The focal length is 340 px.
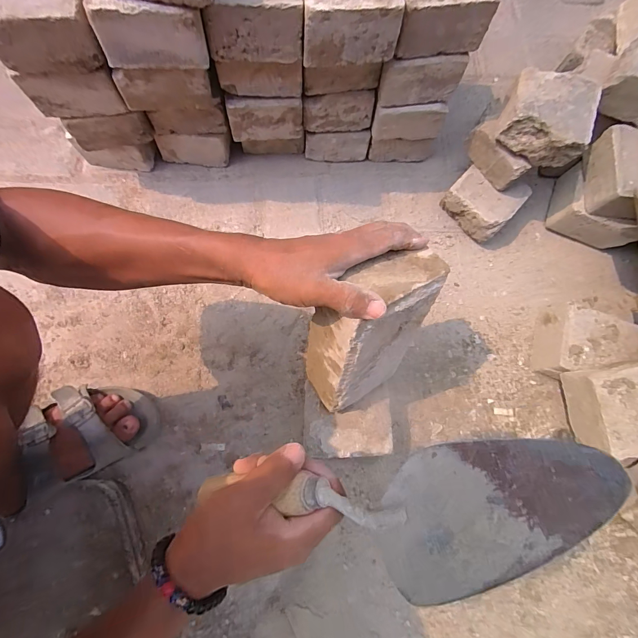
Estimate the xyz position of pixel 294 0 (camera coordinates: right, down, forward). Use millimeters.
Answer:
(-25, -322, 346)

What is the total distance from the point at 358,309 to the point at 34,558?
0.53 metres

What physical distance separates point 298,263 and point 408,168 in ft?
1.45

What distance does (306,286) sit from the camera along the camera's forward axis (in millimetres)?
255

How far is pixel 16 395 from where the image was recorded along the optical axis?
239 millimetres

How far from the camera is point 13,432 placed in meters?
0.26

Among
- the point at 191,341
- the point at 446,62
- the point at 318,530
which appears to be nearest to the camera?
the point at 318,530

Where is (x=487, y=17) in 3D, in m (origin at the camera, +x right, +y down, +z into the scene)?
(0.188, -0.335, 0.381)

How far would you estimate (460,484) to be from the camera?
20.1cm

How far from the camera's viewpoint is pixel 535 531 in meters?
0.16

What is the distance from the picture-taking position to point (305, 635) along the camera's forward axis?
1.405ft

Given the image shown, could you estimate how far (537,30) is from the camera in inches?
26.58

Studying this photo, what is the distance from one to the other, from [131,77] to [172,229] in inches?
9.75

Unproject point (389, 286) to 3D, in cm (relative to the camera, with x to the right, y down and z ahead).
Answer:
(5.8, -2.6, 27.9)

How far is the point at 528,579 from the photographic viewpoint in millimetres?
466

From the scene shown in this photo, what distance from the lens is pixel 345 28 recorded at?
36.4 cm

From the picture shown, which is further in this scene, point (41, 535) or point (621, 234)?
point (621, 234)

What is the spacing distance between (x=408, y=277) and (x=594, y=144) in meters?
0.47

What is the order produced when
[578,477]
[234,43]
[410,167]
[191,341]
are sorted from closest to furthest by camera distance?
[578,477] → [234,43] → [191,341] → [410,167]

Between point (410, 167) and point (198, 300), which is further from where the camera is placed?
point (410, 167)

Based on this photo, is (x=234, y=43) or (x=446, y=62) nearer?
(x=234, y=43)

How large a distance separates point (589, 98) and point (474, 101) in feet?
0.79

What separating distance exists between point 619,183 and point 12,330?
68.5 cm
